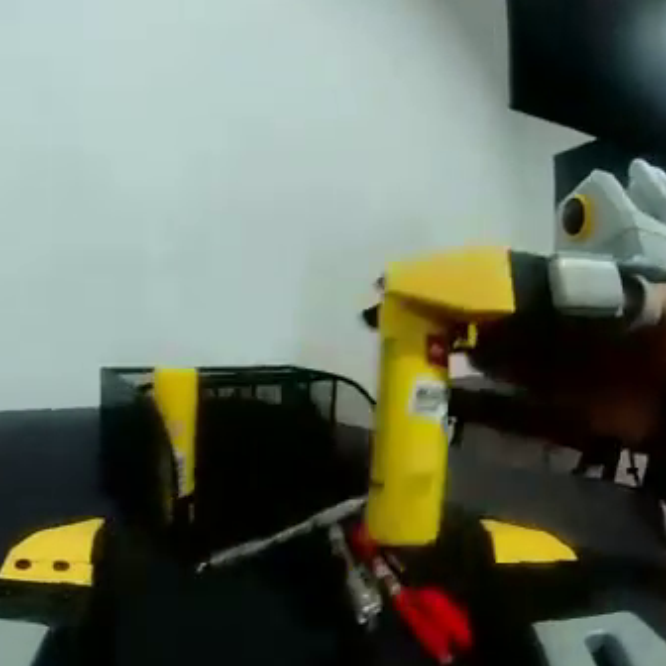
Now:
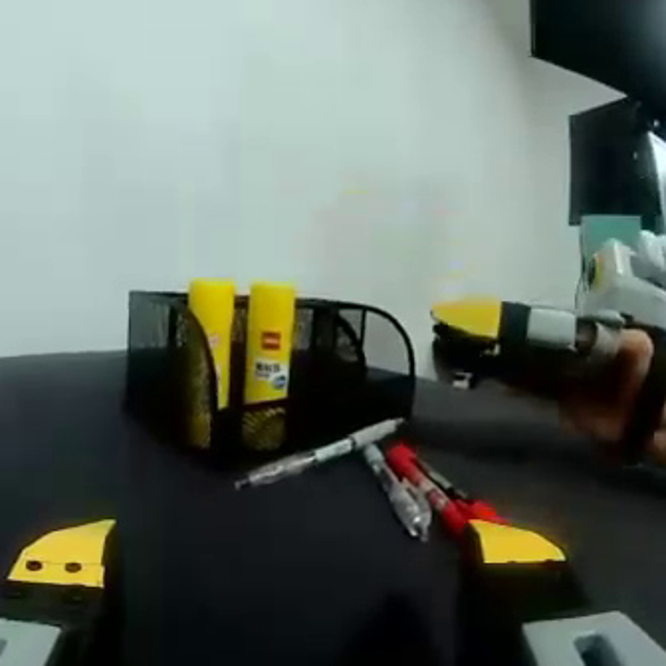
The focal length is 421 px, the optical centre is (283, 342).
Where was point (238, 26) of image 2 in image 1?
[219, 76]
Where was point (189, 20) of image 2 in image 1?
[169, 71]
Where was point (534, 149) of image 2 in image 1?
[517, 188]
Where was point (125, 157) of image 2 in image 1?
[103, 214]
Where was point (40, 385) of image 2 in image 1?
[19, 448]
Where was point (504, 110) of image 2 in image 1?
[487, 150]
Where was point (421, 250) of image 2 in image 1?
hidden
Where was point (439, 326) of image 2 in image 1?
moved
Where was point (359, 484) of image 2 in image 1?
[318, 566]
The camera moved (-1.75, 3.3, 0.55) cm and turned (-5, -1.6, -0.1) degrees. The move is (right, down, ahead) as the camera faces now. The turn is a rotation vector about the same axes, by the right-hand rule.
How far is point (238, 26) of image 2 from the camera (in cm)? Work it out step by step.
Match in image 1: (219, 76)
Lens distortion: too large to triangulate
Depth ≈ 60.3 cm
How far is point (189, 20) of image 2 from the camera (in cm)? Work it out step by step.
Match in image 1: (169, 71)
Lens distortion: too large to triangulate
Depth ≈ 54.0 cm
